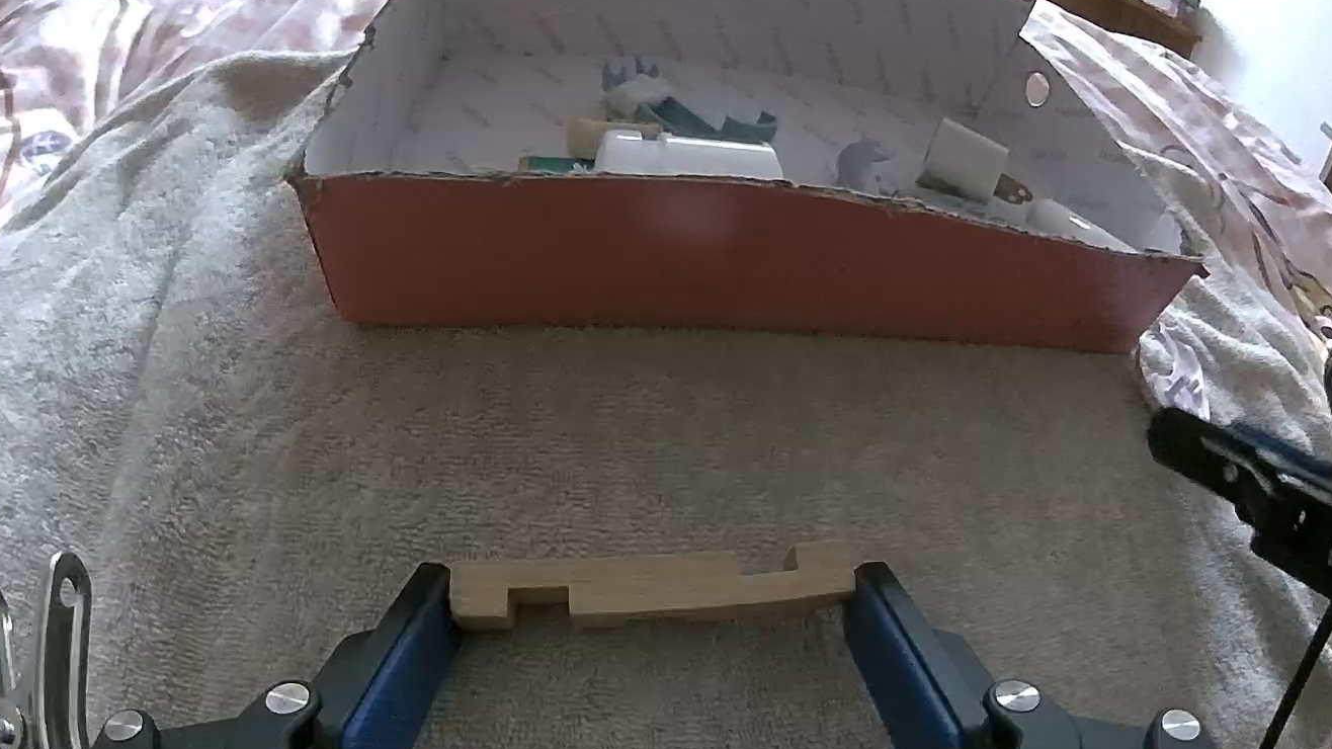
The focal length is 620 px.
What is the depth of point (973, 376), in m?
0.170
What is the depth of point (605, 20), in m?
0.232
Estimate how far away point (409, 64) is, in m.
0.184
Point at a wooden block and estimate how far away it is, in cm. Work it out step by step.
Location: (697, 587)
Opposite edges: (649, 556), (653, 618)
Apparent span = √((653 - 649)² + (618 - 556)²) = 62 px
Physical span ≈ 1.1 cm
Depth = focal length × physical span / apparent span = 620 × 1.1 / 62 = 11.0 cm
